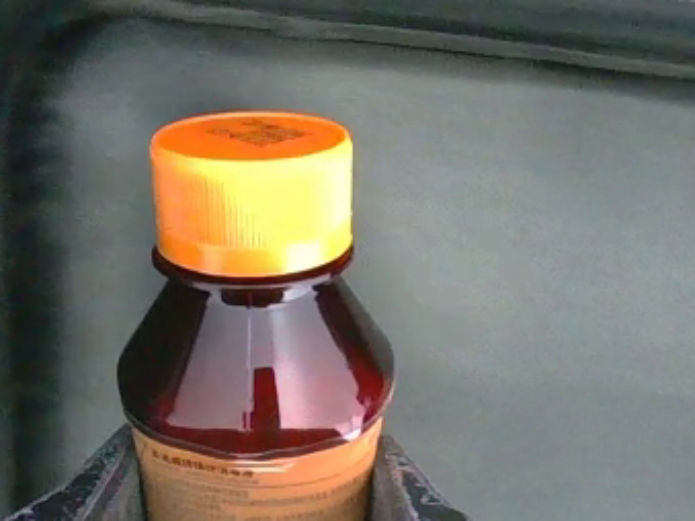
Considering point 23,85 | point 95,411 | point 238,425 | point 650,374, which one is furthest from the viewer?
point 650,374

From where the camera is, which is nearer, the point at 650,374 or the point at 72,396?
the point at 72,396

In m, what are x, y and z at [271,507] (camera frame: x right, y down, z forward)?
(-0.011, 0.037, 0.116)

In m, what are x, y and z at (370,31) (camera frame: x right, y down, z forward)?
(0.004, -0.045, 0.165)

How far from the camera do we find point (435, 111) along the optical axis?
0.180 m

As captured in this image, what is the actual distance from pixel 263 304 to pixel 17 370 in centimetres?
8.6

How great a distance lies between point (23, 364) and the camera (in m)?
0.173

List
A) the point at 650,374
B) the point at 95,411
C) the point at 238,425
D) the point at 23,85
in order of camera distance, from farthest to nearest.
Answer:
the point at 650,374
the point at 95,411
the point at 23,85
the point at 238,425

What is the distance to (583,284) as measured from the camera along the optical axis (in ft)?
0.646

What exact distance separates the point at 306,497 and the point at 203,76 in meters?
0.093

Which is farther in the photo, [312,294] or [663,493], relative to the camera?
[663,493]

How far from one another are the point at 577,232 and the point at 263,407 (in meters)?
0.107

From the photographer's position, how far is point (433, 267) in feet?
0.618

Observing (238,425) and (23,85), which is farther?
(23,85)

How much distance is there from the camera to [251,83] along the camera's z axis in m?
0.171

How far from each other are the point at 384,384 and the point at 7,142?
0.094 meters

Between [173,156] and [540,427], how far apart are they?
0.132 meters

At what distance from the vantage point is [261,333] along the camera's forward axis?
0.377 ft

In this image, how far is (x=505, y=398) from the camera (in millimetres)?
201

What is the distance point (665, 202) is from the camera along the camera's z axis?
0.196m

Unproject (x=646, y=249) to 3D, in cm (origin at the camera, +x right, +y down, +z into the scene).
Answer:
(7.1, -0.2, 19.8)

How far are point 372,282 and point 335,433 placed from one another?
0.074m

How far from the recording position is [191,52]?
0.167 metres
